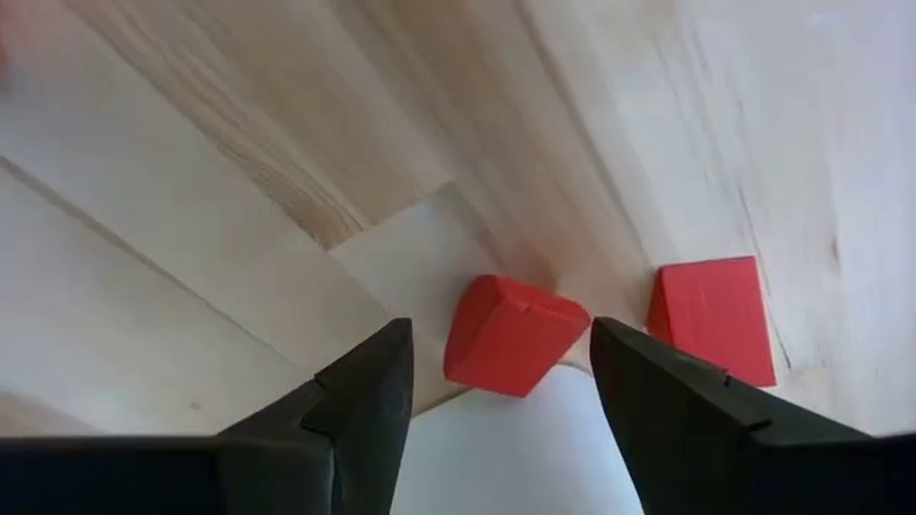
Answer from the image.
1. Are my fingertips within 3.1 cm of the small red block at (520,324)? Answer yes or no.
Yes.
